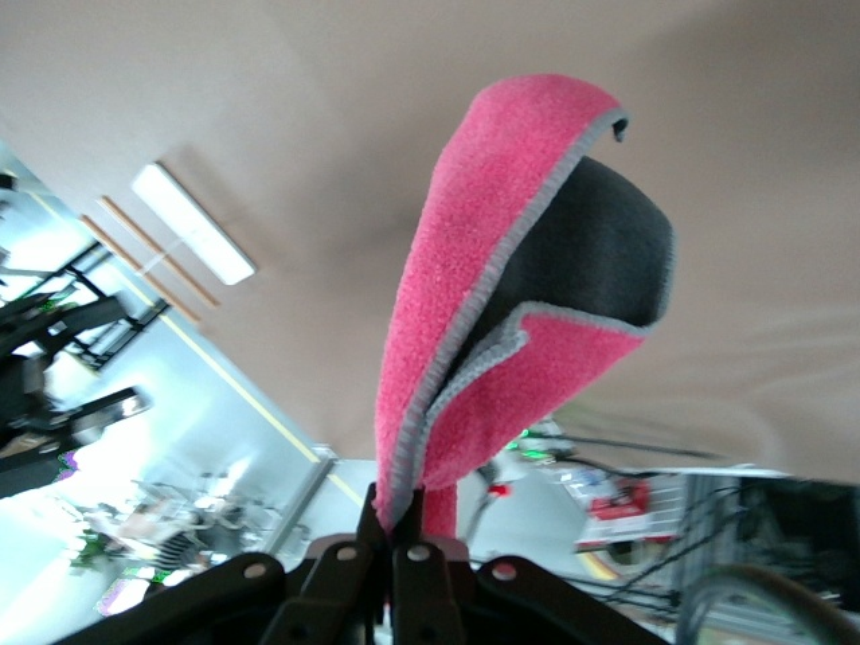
**Question:** How much length does the towel @ <535, 281> have, in cm? No need to be exact. Digits only.
**Answer:** 13

